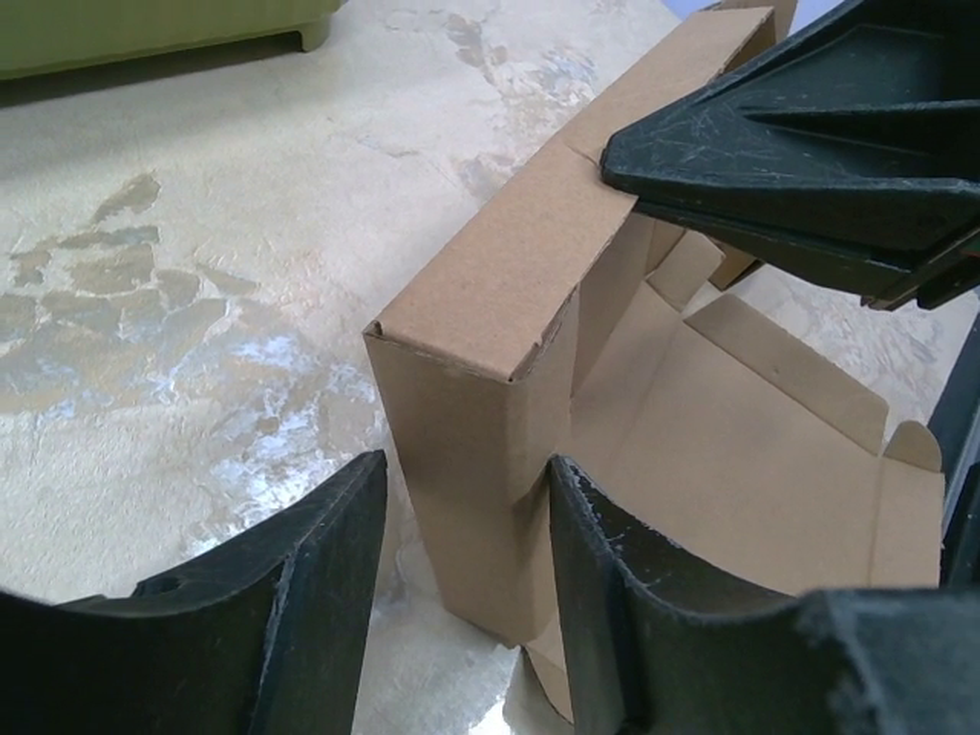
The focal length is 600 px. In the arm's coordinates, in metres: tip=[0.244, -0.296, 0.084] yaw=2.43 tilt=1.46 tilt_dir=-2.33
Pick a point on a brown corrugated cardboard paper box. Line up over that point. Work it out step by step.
Brown corrugated cardboard paper box: pixel (542, 340)
Where the gripper would land: (466, 471)
Gap right in the image ~ 0.000 m
Gap up in the image ~ 0.005 m
Image right, in the arm's axes = (cos(yaw), sin(yaw)) = (cos(2.43), sin(2.43)) = (-0.757, 0.653)
Image up, in the arm's axes = (-sin(yaw), cos(yaw)) = (-0.653, -0.757)
Move = gap right * image right + gap up * image up = 0.000 * (-0.757, 0.653) + 0.005 * (-0.653, -0.757) = (-0.003, -0.004) m
Goal = tip + move = (0.244, -0.296) + (-0.003, -0.004) = (0.241, -0.300) m
Length of the move = sqrt((-0.003)**2 + (-0.004)**2) = 0.005 m
Lined up before moving (within 0.02 m)? 0.005 < 0.02, so yes
